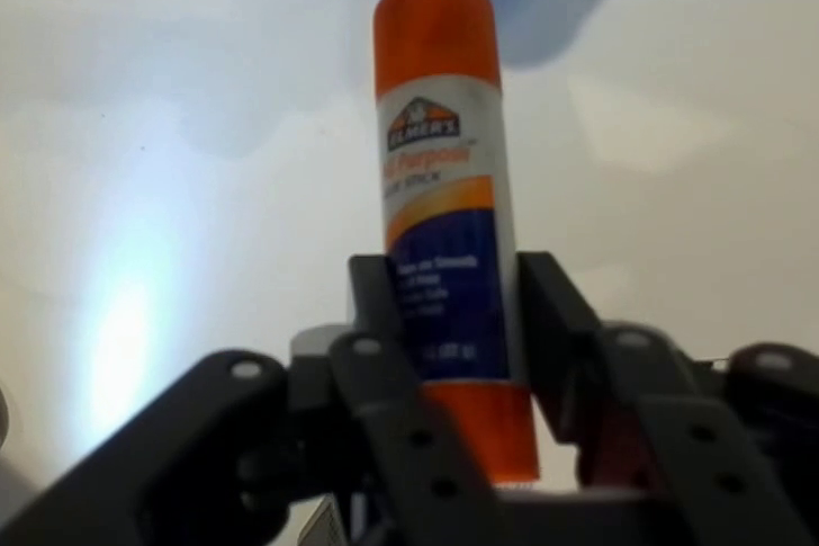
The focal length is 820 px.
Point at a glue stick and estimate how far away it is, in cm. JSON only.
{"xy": [434, 28], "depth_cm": 17.7}
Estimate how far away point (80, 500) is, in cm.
9.3
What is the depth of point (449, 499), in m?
0.09
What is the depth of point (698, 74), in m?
0.26
